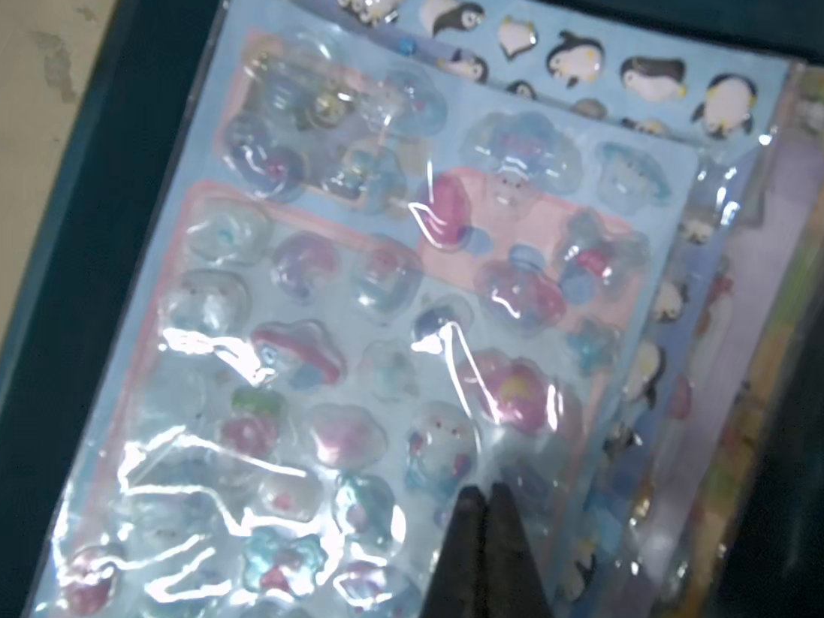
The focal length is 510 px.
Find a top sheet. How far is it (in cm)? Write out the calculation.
Pixel: (318, 337)
Opposite edges: (119, 330), (586, 483)
Apparent span = sqrt((586 - 119)^2 + (483 - 330)^2) = 491 px
Real span: about 10.4 cm
Distance from the camera = focal length * real span / apparent span = 510 * 10.4 / 491 = 10.8 cm
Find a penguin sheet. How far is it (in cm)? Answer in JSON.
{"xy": [630, 78], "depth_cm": 9.9}
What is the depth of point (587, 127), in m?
0.099
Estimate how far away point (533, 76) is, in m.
0.102
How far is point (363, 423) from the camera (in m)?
0.105
